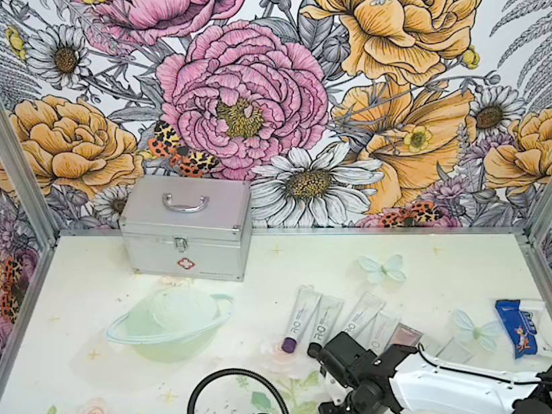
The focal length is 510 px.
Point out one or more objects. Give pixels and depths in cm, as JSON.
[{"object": "blue bandage packet", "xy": [518, 324], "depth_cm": 103.0}]
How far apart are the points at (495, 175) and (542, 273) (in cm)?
26.7
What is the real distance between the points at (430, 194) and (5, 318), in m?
0.98
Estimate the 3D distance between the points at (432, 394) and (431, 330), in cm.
46.8
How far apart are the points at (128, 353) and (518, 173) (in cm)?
94.0
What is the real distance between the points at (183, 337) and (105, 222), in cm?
41.3
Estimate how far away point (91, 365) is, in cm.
100.9
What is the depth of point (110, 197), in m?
1.20
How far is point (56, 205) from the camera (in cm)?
121.6
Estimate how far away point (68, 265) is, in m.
1.17
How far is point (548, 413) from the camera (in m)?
0.48
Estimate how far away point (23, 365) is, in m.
1.02
